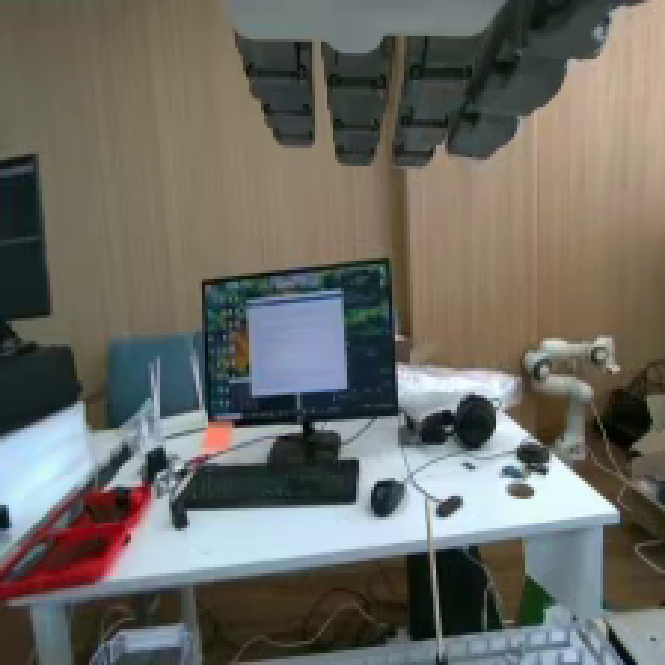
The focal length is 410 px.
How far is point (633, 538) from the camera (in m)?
2.03
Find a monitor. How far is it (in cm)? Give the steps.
Location: (301, 342)
Edges: (205, 365), (394, 355)
Size in pixels = sqrt((394 - 205)^2 + (365 - 355)^2) = 189 px
True size: about 55.3 cm
Distance from the camera = focal length * true size / size in pixels = 410 * 55.3 / 189 = 120.0 cm
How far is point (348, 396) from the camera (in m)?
1.14
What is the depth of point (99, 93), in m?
2.50
